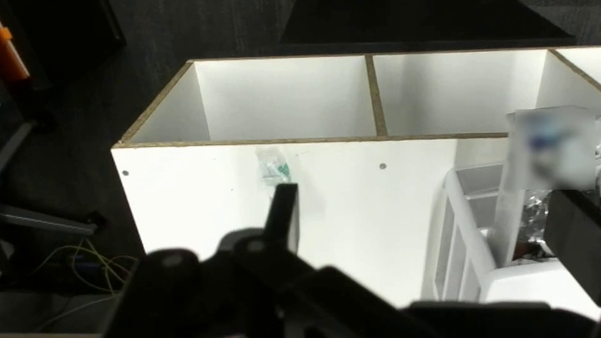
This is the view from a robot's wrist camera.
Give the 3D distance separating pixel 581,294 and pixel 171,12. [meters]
approx 1.174 m
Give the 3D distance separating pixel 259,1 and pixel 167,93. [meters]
approx 0.638 m
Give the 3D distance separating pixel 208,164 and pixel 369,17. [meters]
approx 0.538 m
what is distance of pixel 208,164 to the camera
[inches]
Maybe 21.1 in.
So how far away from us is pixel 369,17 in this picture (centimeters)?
Roughly 91.3 cm from the viewpoint.
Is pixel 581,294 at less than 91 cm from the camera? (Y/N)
Y
